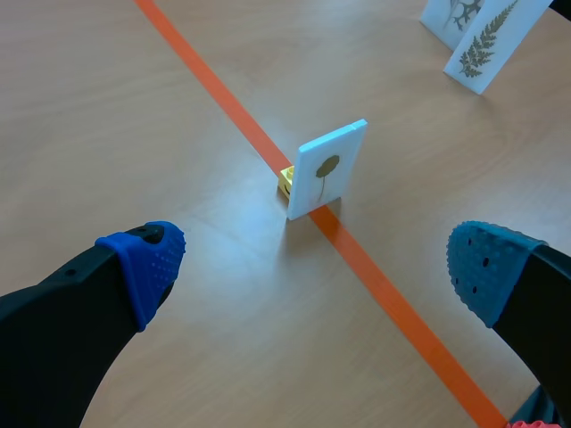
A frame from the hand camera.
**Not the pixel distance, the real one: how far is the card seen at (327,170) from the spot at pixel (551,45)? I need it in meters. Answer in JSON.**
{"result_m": 0.469}

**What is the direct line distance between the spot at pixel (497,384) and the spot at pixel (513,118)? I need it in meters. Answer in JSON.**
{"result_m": 0.302}

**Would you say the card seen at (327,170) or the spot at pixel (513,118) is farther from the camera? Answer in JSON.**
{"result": "spot at pixel (513,118)"}

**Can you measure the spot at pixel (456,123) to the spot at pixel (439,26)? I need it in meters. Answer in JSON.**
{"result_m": 0.170}

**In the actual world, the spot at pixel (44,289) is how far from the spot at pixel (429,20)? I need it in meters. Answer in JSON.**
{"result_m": 0.544}

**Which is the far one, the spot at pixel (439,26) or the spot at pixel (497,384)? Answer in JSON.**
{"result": "spot at pixel (439,26)"}

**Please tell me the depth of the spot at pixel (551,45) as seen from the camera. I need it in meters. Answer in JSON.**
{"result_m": 0.495}

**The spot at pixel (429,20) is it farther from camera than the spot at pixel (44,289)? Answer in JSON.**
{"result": true}

